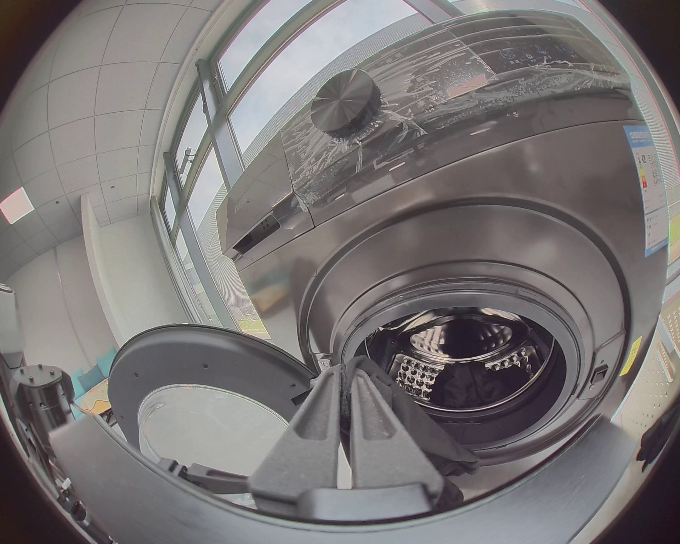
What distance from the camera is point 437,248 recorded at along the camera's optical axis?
13.6 cm

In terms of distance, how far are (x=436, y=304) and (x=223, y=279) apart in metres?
2.220

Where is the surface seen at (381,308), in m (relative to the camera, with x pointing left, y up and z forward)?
(-0.043, -0.038, 0.183)

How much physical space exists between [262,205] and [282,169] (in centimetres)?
5.0

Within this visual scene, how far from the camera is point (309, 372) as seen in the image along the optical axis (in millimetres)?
264

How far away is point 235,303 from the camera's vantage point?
75.08 inches

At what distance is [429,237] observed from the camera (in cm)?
13.5

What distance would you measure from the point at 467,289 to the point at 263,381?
27.0 cm

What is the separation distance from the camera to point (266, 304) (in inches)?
11.29

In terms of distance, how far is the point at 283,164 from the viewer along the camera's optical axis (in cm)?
17.0

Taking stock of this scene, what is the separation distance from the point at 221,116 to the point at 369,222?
1.760m

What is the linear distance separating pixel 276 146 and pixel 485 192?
0.203 m

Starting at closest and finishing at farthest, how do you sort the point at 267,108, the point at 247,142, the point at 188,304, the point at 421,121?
the point at 421,121 < the point at 267,108 < the point at 247,142 < the point at 188,304

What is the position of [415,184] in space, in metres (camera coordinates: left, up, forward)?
(-0.055, 0.063, 0.121)

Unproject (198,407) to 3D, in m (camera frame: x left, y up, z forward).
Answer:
(0.193, -0.188, 0.176)

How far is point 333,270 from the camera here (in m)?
0.193

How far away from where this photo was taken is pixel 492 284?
12.1cm

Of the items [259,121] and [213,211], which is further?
[213,211]

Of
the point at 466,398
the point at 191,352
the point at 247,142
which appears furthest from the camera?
the point at 247,142

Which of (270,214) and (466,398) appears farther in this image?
(466,398)

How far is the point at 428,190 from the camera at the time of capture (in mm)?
119

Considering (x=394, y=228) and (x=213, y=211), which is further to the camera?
(x=213, y=211)

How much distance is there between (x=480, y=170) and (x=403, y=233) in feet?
0.245
